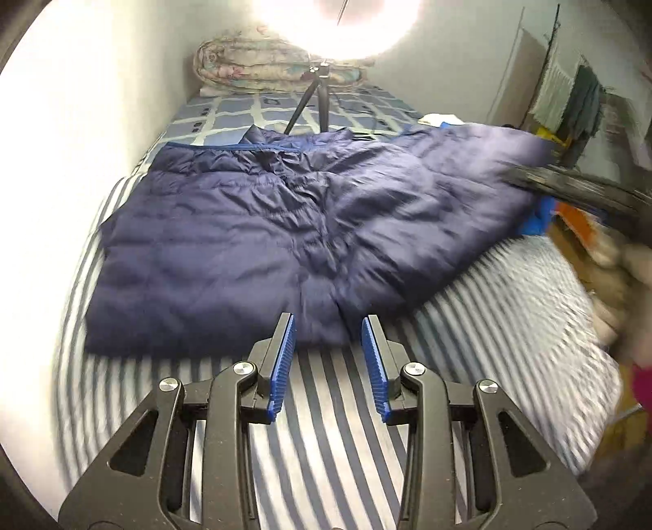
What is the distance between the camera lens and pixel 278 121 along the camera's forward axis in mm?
608

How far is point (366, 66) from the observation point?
825 mm

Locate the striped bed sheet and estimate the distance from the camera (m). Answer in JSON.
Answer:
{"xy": [326, 427], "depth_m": 0.184}

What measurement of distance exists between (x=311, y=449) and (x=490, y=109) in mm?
2274

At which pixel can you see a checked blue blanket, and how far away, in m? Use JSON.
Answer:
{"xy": [253, 118], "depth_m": 0.611}

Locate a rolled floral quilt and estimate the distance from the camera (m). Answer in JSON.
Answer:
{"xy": [261, 61], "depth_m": 0.704}

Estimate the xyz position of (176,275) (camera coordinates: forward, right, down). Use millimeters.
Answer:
(228, -162, 14)

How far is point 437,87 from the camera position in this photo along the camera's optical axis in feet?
3.951

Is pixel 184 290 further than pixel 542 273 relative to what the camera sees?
No

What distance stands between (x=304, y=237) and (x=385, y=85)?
1.347 m

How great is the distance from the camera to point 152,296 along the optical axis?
0.650 feet

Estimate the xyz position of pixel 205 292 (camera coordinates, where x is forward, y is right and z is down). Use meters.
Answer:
(0.223, -0.122, 0.030)

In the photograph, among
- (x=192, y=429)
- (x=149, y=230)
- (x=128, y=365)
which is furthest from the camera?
(x=149, y=230)

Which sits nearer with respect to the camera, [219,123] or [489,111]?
[219,123]

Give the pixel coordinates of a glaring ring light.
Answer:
(285, 24)

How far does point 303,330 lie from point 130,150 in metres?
0.565

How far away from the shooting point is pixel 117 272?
0.639 feet

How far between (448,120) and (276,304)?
1.638ft

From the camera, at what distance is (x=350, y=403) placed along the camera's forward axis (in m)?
0.202

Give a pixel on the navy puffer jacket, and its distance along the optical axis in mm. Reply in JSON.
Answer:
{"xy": [253, 241], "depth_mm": 280}

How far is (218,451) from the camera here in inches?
1.74

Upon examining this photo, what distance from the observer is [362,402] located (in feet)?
0.668

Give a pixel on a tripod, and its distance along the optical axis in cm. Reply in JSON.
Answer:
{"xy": [303, 102], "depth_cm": 46.6}
